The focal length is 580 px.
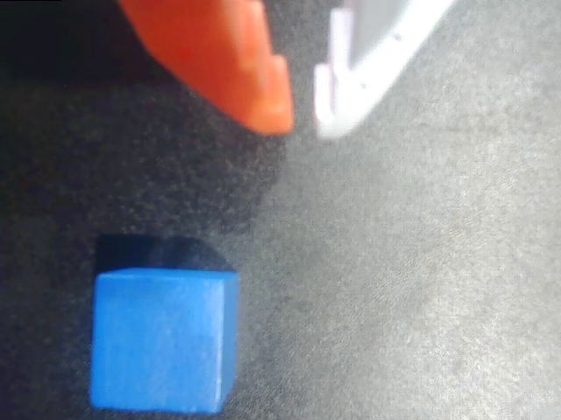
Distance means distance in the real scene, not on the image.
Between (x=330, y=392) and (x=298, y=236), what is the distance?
53 mm

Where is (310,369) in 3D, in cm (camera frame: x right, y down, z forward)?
(0.3, 5.4, 19.1)

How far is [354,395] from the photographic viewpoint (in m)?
0.191

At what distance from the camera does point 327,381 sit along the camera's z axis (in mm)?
191

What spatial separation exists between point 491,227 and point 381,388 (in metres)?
0.067

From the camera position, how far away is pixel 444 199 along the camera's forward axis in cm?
19.8

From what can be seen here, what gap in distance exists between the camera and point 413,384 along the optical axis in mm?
191

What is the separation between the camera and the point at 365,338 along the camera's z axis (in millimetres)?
193

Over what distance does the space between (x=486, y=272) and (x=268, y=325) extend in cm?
7.7

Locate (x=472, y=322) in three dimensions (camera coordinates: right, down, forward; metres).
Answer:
(0.059, 0.040, 0.194)

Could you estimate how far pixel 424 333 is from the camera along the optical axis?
0.193m

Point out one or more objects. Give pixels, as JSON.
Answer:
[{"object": "blue cube", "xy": [162, 338]}]

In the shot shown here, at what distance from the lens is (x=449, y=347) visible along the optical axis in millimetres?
193

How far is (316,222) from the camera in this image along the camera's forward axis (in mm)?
196

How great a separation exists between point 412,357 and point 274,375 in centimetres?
4.7
